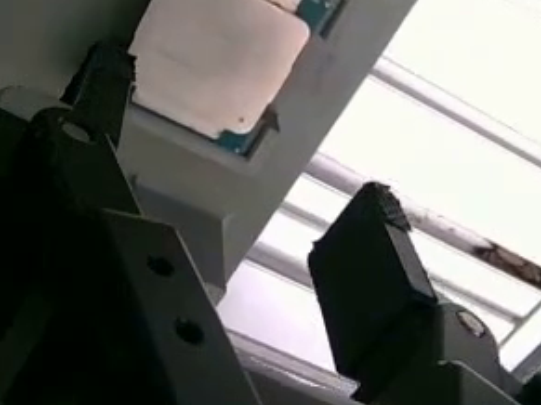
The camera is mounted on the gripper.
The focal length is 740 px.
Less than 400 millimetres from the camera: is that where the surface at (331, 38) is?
yes
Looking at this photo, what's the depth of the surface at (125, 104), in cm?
13.0
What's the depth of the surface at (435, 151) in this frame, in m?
0.250
